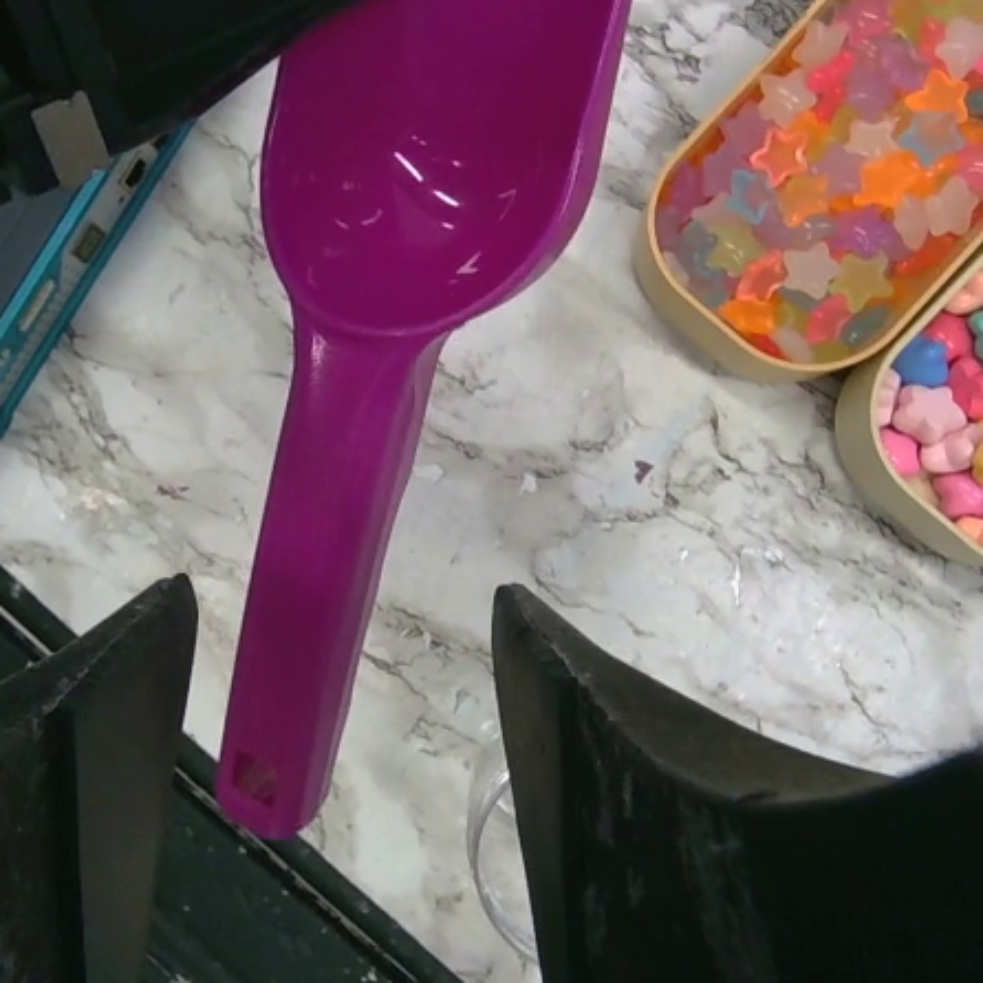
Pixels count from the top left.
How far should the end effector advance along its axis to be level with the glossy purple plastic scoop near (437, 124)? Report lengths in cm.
7
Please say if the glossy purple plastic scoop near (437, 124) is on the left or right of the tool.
right
